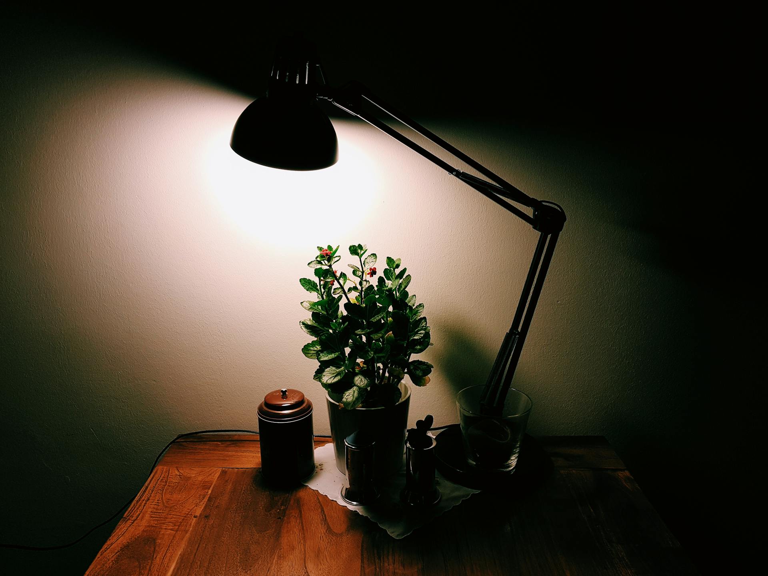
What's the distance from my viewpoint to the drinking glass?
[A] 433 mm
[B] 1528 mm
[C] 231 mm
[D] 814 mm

[D]

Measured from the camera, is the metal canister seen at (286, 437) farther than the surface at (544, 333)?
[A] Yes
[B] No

[B]

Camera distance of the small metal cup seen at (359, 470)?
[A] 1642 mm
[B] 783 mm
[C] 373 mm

[B]

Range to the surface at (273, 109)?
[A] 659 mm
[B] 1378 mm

[A]

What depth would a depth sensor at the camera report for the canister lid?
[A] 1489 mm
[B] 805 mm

[B]

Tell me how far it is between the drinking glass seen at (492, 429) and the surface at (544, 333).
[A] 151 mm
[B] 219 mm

[B]

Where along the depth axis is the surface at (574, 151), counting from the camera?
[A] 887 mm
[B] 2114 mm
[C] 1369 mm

[A]

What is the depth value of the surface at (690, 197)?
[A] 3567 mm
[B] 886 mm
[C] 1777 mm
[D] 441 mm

[B]

